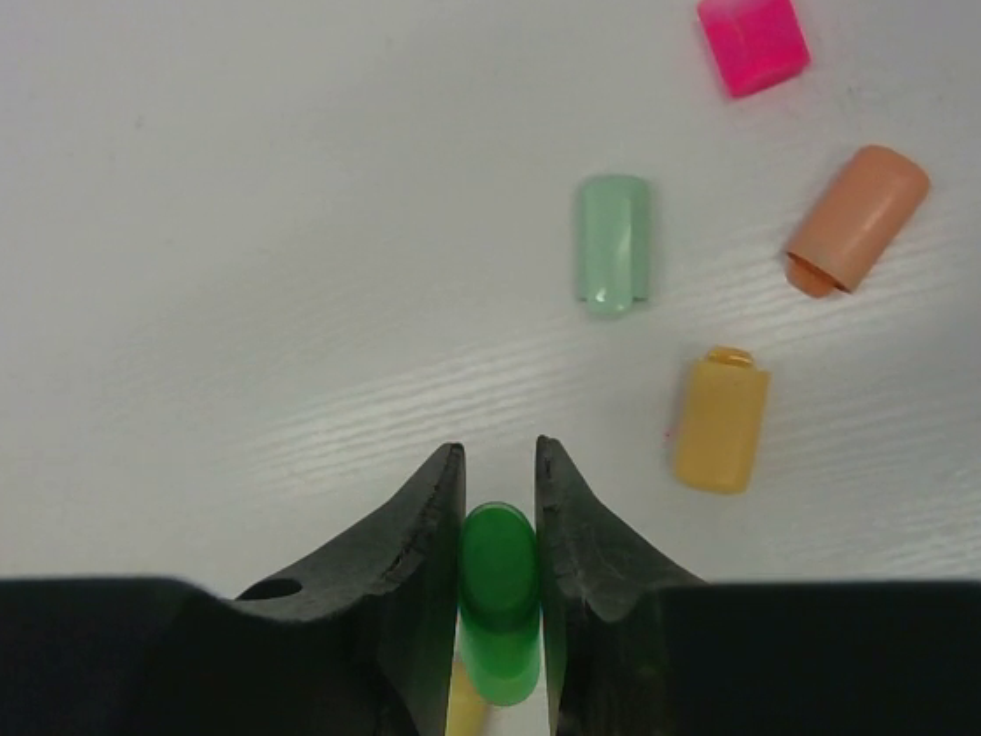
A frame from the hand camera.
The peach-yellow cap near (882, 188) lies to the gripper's right.
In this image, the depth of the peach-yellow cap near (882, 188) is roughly 8 inches.
